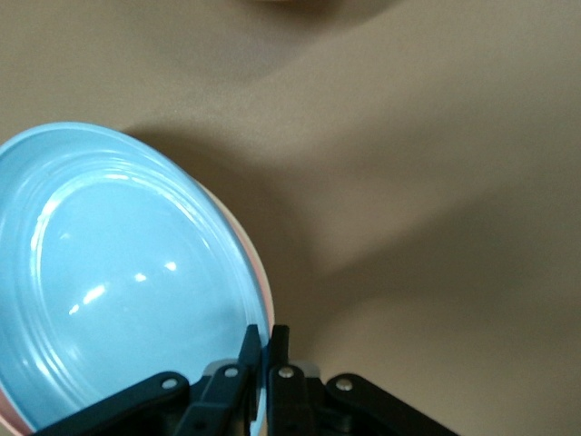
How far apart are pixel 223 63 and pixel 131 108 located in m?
0.06

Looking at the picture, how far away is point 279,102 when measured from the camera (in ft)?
0.66

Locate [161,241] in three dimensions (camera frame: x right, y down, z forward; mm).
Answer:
(-60, 10, 160)

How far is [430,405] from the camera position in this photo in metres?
0.23

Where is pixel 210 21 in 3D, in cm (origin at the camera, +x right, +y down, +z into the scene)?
(-4.6, -11.1, 19.5)

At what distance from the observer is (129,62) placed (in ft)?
0.67

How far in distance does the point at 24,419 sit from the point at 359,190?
0.21 meters

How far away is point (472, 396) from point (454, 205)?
0.13 meters

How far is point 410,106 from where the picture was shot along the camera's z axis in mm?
196

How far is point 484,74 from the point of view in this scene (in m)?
0.19

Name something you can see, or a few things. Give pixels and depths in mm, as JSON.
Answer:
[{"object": "blue dish", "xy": [119, 282], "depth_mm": 168}]

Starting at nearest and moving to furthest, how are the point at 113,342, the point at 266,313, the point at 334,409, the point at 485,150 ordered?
the point at 334,409 < the point at 266,313 < the point at 113,342 < the point at 485,150

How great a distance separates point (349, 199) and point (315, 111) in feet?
0.18

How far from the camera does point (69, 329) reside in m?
0.17

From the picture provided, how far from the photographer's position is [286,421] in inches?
3.49

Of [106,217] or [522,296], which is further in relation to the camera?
[522,296]

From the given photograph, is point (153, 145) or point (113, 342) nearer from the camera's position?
point (113, 342)

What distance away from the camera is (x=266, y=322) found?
151mm
